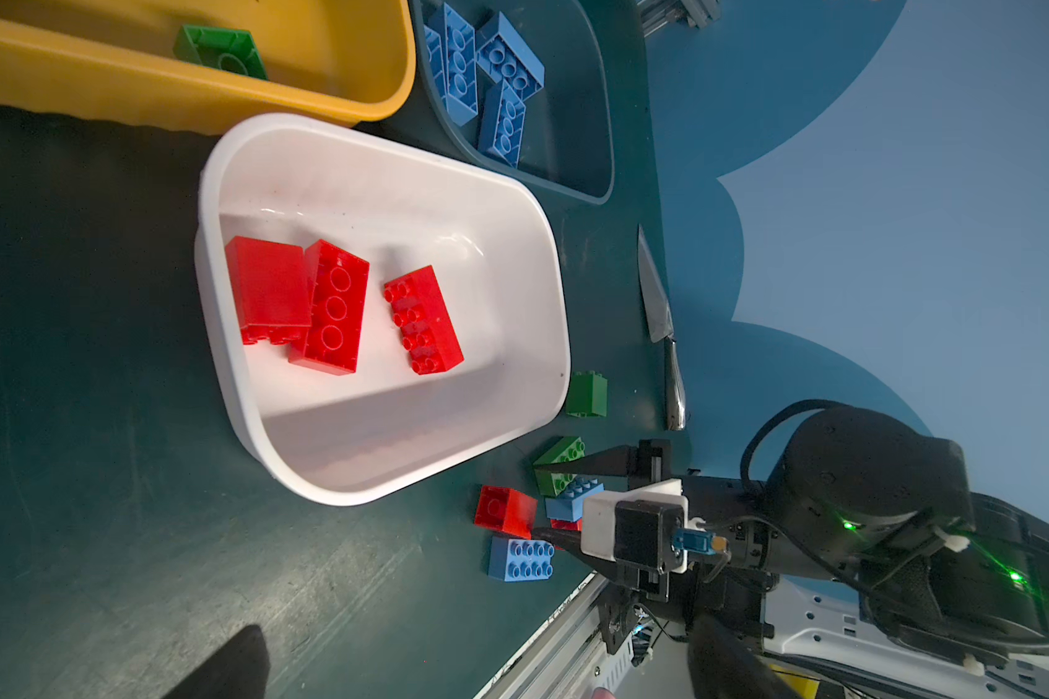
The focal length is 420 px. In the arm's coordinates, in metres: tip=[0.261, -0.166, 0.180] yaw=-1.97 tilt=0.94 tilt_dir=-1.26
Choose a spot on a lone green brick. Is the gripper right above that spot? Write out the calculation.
Lone green brick: pixel (587, 394)
Going straight down, the gripper lands at: (230, 529)
Gap right in the image ≈ 0.318 m
Gap up in the image ≈ 0.084 m
Image right, in the arm's axes = (cos(yaw), sin(yaw)) = (cos(-1.97), sin(-1.97)) = (-0.389, -0.921)
Image up, in the arm's axes = (-sin(yaw), cos(yaw)) = (0.921, -0.389)
Move = gap right × image right + gap up × image up = 0.318 × (-0.389, -0.921) + 0.084 × (0.921, -0.389) = (-0.046, -0.326) m
New position = tip + move = (0.261, -0.166) + (-0.046, -0.326) = (0.215, -0.492) m
Length of the move = √((-0.046)² + (-0.326)²) = 0.329 m
Lined up (within 0.02 m)? 0.329 ≥ 0.02, so no
